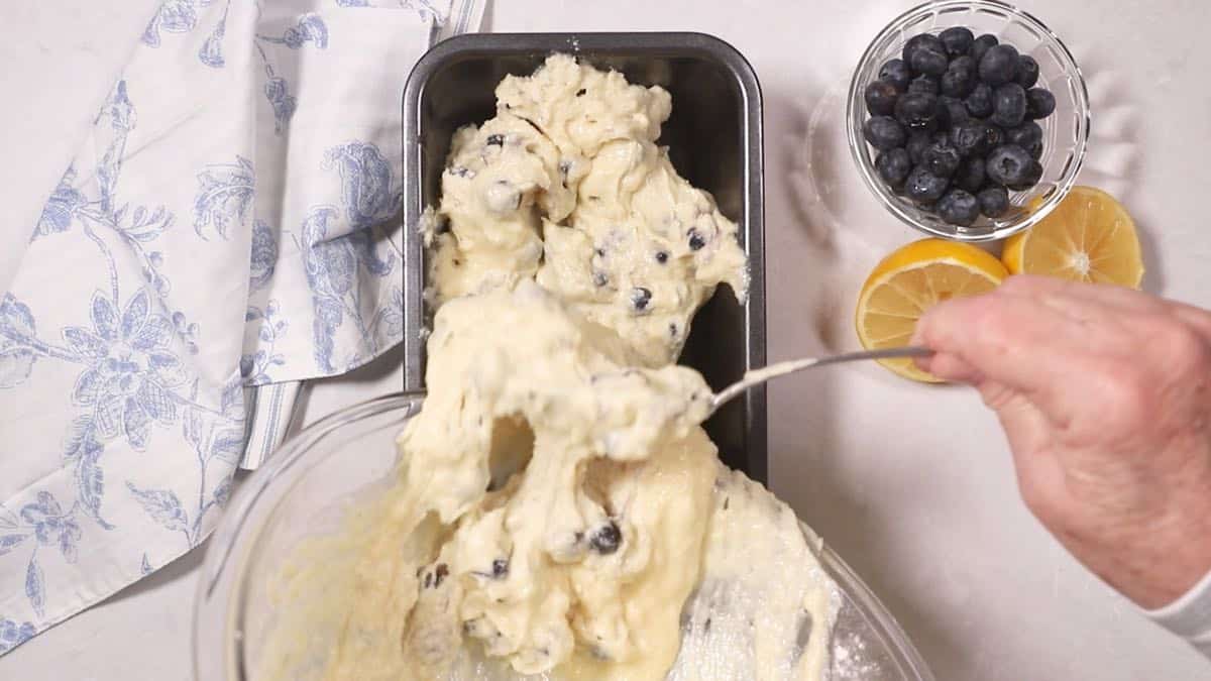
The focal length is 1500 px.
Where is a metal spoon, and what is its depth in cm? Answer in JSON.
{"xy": [806, 365], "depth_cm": 46.3}
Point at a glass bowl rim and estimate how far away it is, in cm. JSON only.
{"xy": [274, 482], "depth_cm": 48.4}
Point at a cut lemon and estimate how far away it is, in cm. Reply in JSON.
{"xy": [919, 293], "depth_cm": 58.9}
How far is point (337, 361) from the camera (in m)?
0.59
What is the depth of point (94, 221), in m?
0.58
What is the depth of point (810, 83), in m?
0.64
